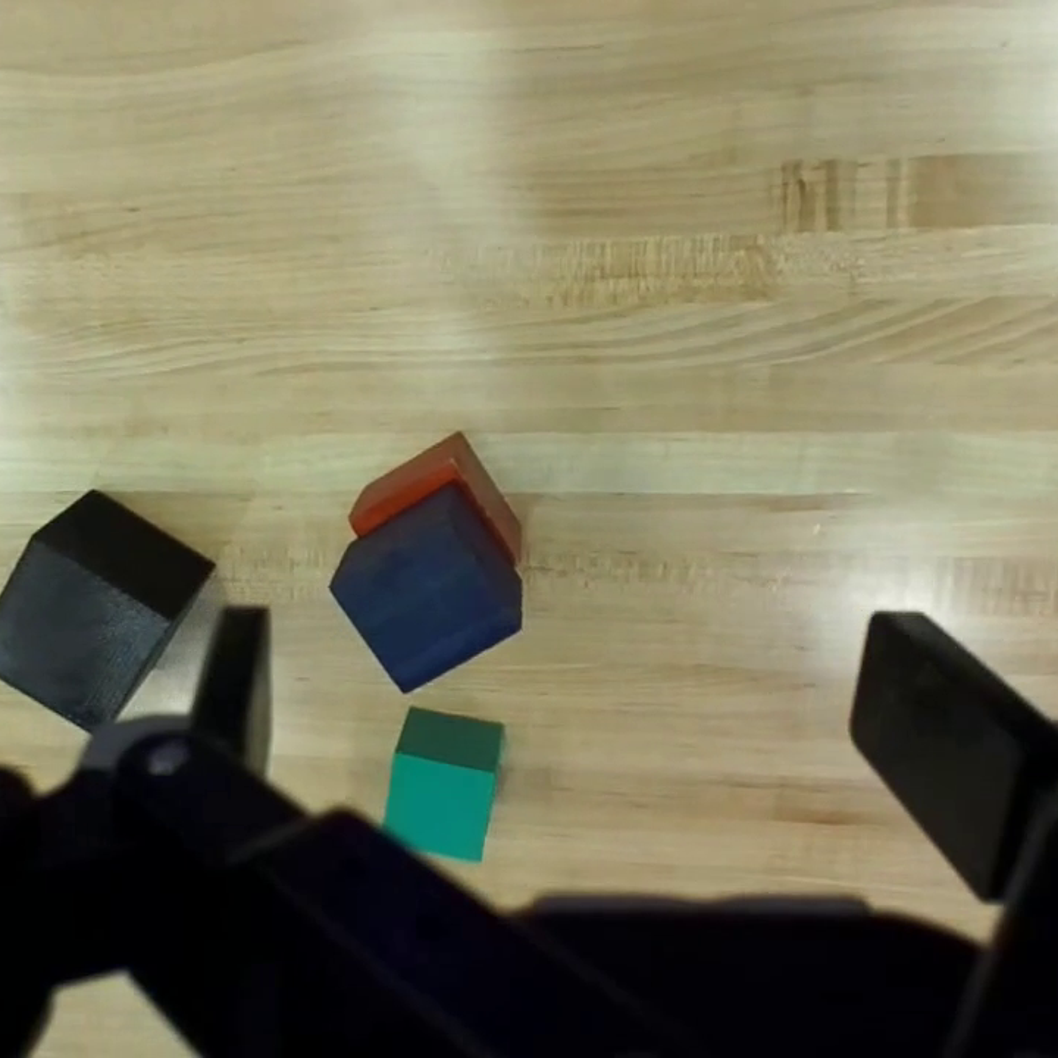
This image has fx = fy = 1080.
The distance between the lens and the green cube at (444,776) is 45.8 centimeters.
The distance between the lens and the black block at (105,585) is 42.7 centimeters.
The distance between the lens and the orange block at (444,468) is 41.7 centimeters.
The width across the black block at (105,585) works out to 6.6 centimeters.
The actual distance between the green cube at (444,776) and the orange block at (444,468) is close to 13.5 centimeters.
